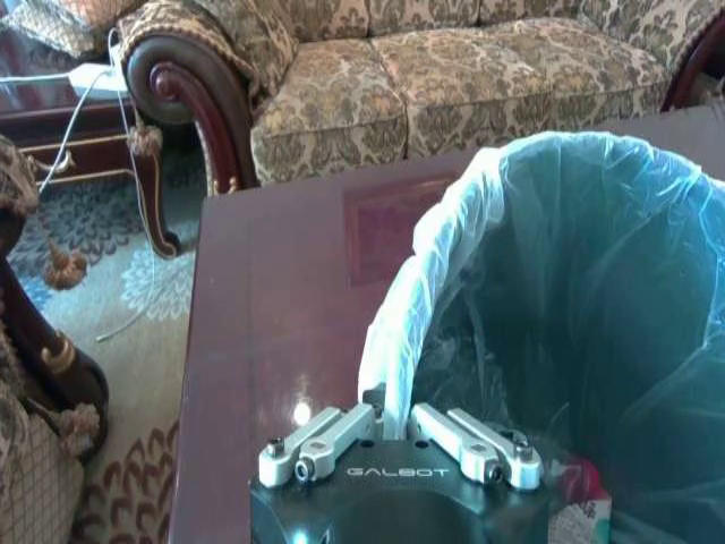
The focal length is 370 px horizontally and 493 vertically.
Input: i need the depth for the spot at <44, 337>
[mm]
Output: Close to 852 millimetres.
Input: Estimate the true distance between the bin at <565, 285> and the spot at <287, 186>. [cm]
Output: I'd say 68.4 centimetres.
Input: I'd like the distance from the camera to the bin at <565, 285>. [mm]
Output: I'd say 306 millimetres.
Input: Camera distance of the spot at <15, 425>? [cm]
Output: It's 70.3 centimetres away.
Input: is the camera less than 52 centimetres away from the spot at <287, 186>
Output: No
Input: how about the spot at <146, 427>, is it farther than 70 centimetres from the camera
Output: Yes
